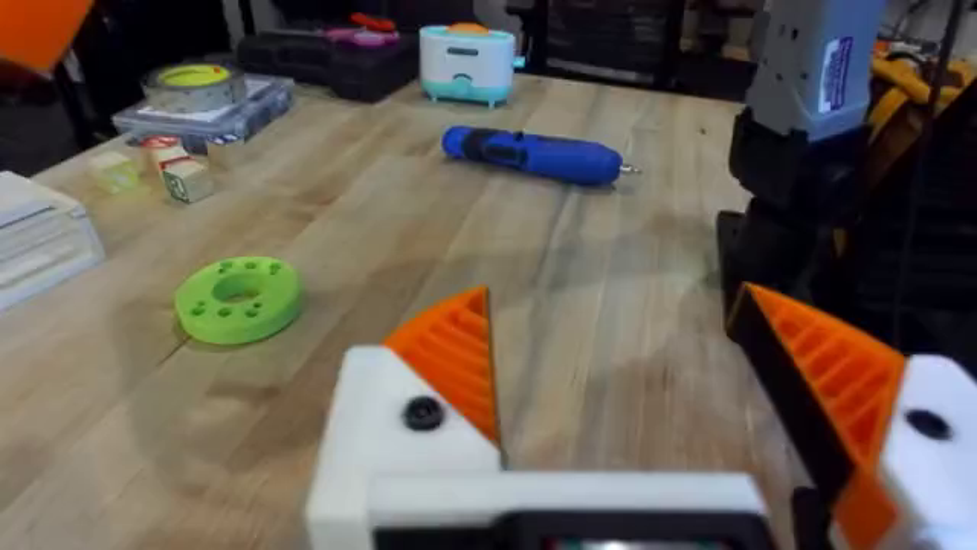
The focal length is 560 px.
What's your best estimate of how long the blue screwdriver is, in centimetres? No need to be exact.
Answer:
Roughly 22 centimetres at its longest.
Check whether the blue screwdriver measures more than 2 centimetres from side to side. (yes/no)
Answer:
Yes.
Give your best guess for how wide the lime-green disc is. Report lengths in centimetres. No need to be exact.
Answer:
Looks like 9 centimetres.
